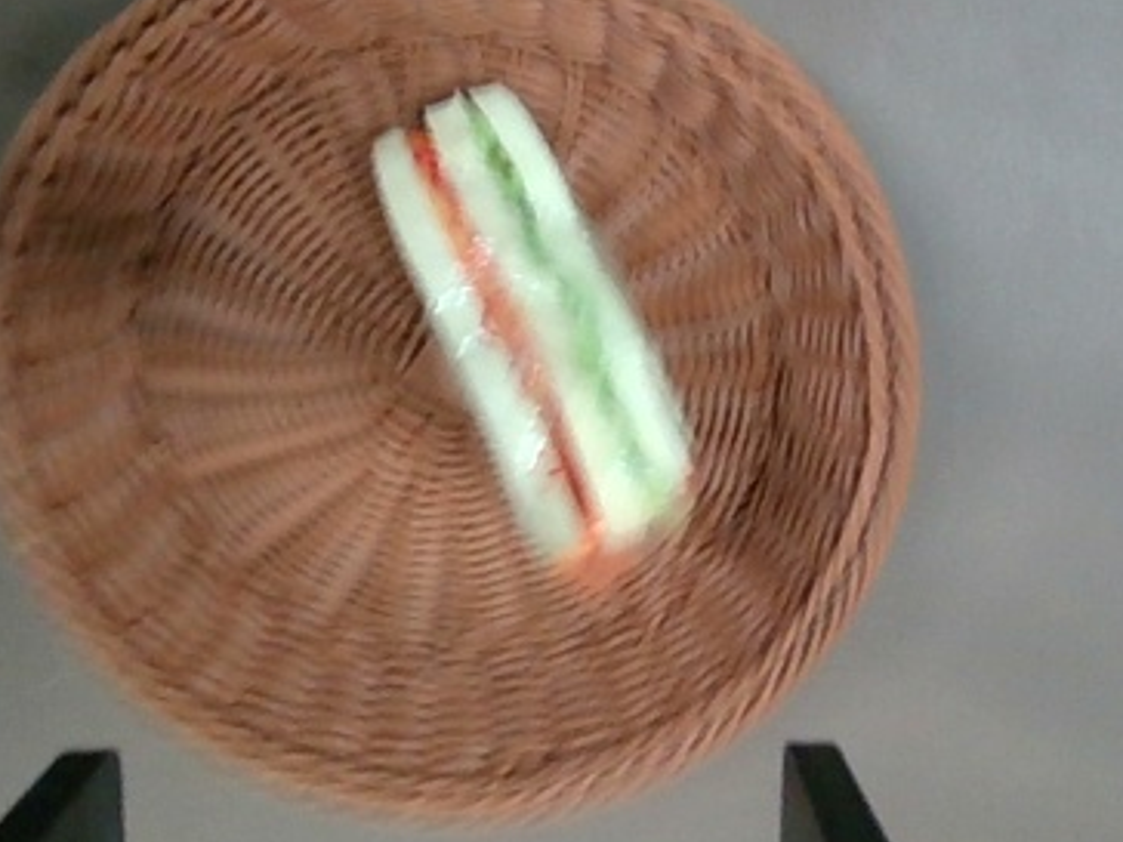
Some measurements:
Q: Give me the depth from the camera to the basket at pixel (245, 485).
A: The depth is 41.0 centimeters.
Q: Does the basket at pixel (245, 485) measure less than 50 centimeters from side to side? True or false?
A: True.
